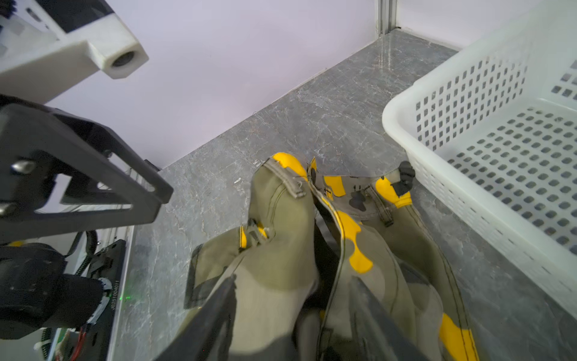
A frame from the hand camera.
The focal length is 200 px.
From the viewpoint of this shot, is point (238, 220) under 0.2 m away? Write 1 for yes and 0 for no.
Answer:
0
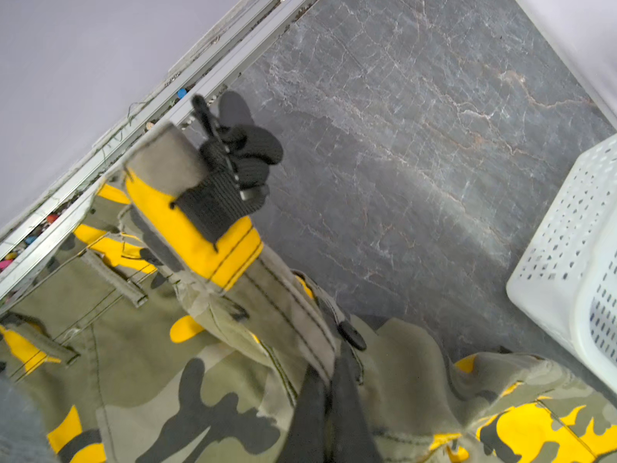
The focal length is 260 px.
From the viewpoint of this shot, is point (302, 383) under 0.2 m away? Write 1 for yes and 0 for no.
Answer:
1
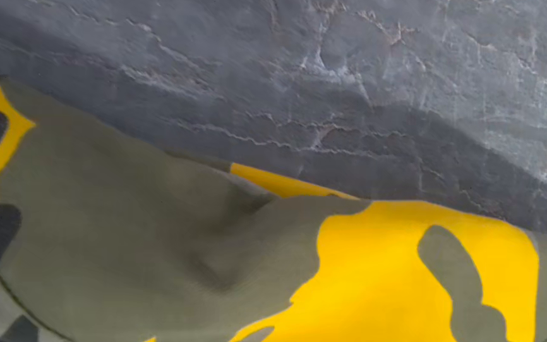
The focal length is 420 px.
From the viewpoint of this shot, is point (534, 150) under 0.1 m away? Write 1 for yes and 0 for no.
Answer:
0
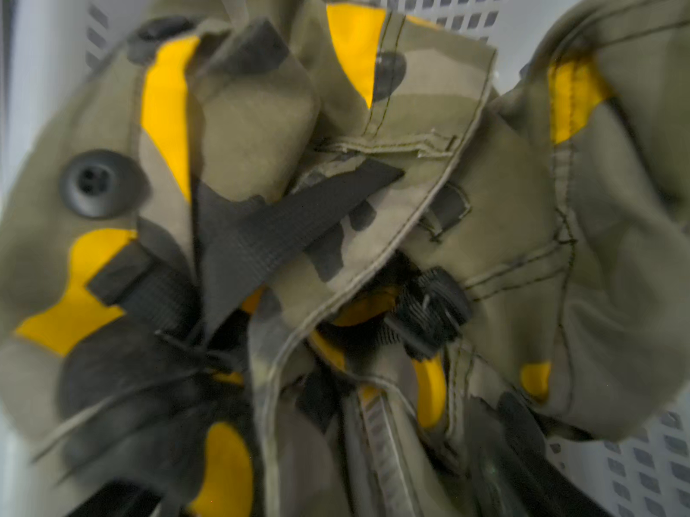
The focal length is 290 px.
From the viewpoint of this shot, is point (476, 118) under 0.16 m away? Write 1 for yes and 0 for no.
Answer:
1
